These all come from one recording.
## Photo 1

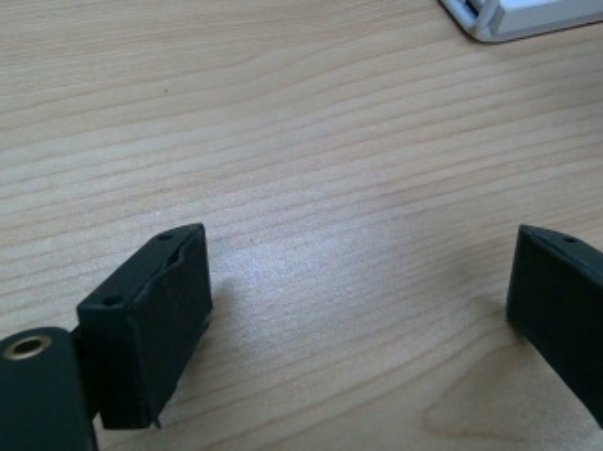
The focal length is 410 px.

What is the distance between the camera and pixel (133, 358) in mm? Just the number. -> 62
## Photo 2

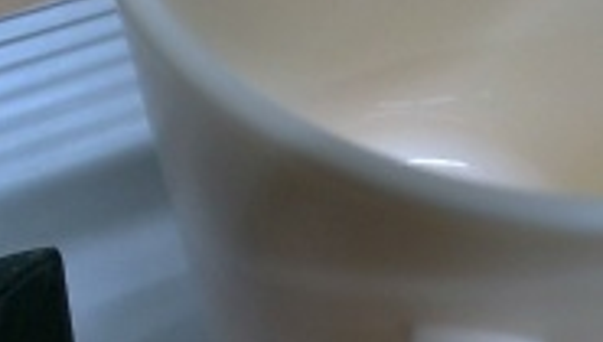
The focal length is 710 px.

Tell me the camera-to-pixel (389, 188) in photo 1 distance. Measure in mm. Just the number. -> 119
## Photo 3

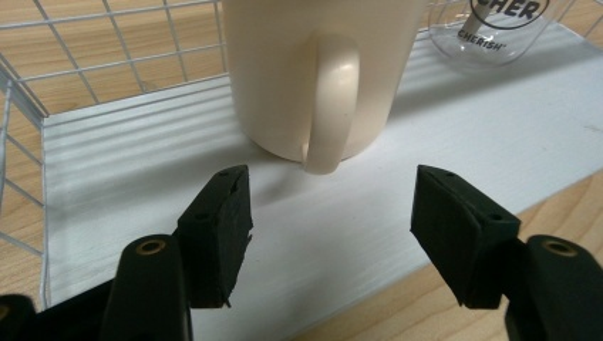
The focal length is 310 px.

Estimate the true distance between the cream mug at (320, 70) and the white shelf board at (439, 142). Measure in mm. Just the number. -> 115
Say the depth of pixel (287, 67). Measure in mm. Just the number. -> 110
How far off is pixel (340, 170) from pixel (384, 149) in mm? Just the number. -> 30
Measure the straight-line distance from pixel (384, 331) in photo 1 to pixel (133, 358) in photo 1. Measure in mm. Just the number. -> 59
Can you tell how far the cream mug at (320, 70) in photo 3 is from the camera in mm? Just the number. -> 88
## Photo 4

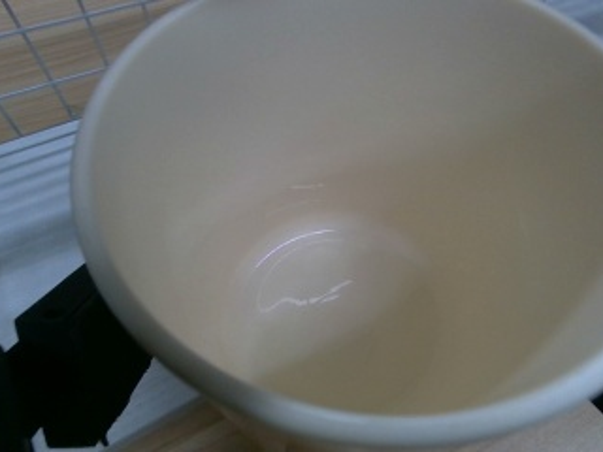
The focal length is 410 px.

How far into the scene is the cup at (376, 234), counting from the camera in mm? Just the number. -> 137
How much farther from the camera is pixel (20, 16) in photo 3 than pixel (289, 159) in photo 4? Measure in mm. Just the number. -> 124
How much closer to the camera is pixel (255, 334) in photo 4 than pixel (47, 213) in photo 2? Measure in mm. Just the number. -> 36
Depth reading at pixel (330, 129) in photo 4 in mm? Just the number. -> 112
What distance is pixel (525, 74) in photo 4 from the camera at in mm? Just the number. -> 86
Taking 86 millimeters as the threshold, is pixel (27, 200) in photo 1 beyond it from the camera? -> Yes.
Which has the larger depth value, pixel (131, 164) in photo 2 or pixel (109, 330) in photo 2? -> pixel (131, 164) in photo 2
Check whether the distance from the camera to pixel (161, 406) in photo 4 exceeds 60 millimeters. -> Yes.
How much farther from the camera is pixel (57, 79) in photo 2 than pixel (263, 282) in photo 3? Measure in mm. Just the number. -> 54
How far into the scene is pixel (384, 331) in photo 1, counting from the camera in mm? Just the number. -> 99
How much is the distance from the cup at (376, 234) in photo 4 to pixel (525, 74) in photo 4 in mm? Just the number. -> 66
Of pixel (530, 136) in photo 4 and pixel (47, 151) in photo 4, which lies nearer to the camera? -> pixel (530, 136) in photo 4
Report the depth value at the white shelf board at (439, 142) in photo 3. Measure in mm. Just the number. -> 175
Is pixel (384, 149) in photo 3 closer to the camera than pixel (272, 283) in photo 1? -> No.
